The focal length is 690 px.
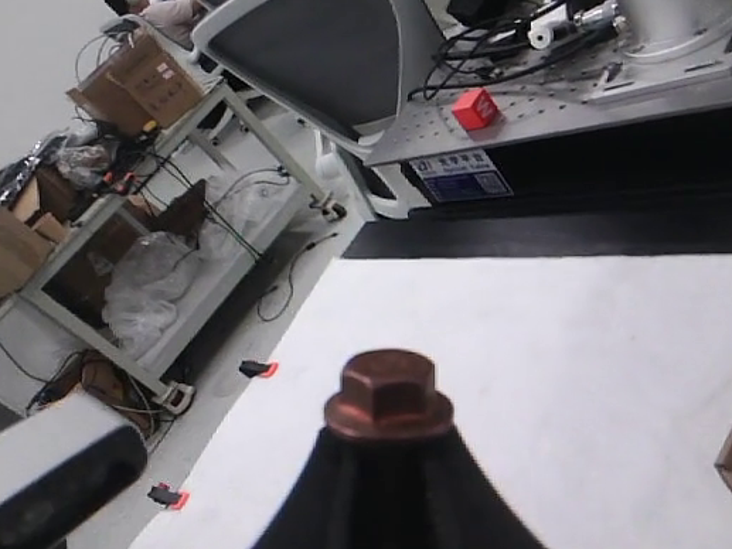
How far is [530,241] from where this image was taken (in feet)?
2.078

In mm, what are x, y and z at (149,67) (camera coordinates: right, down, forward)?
(-652, -626, 2115)

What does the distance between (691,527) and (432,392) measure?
33.5 cm

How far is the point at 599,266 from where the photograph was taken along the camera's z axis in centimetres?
55.3

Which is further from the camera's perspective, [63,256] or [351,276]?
[63,256]

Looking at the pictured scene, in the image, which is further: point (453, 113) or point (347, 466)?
point (453, 113)

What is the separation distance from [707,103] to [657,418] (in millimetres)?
249

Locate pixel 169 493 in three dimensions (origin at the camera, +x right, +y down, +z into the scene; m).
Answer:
(-0.197, 0.219, 0.708)

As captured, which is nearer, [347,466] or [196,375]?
[347,466]

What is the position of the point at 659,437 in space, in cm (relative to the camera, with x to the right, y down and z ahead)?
(17.8, 9.9, 42.0)

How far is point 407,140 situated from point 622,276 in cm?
35.8

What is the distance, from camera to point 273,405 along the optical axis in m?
0.701

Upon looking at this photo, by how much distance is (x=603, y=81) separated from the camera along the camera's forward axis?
62.5 cm

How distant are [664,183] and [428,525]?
0.551 metres

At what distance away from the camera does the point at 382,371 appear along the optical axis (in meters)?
0.101

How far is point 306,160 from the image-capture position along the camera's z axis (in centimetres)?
256.9

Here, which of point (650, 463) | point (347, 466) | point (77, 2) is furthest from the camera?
point (77, 2)

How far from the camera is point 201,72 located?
237.5 centimetres

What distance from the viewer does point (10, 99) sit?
3235mm

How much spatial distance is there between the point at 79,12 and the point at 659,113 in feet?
11.178

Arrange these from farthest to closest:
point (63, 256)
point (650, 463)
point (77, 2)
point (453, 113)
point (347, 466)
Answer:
point (77, 2)
point (63, 256)
point (453, 113)
point (650, 463)
point (347, 466)

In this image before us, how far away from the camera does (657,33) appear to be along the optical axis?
0.592 m

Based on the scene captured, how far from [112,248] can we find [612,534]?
221.7 centimetres
